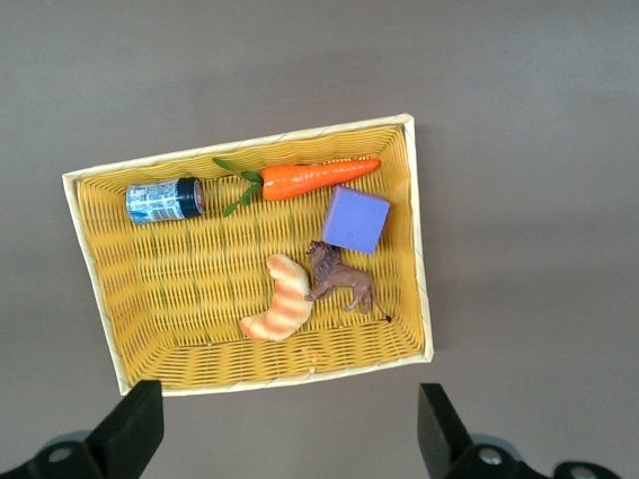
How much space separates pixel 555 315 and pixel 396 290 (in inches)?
8.65

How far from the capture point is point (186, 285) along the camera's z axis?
569 mm

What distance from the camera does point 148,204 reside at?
0.496m

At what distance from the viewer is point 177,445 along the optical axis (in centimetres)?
62.2

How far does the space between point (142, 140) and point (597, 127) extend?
56.0cm

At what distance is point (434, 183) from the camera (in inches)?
21.32

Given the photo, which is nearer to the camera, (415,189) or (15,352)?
(415,189)

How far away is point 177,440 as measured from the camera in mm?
620

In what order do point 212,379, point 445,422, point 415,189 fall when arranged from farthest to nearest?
point 212,379 > point 415,189 > point 445,422

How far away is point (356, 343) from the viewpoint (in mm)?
556

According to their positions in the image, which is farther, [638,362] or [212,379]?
[638,362]

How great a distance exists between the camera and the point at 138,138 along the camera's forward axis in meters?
0.533

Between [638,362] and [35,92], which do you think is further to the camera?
[638,362]

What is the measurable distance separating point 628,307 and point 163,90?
658 millimetres

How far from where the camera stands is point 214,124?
0.529 meters

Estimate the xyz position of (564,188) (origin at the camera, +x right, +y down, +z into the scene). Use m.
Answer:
(0.308, -0.064, 0.542)

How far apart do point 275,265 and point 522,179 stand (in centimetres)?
32.5

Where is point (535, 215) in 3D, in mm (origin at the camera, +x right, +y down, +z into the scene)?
(275, -30, 549)

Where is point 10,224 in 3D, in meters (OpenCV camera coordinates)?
(-0.395, -0.019, 0.557)

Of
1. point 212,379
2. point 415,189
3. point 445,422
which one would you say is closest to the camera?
point 445,422

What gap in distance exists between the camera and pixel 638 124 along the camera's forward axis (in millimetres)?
525

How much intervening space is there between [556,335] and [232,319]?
0.434 meters

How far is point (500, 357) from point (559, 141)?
0.292 m
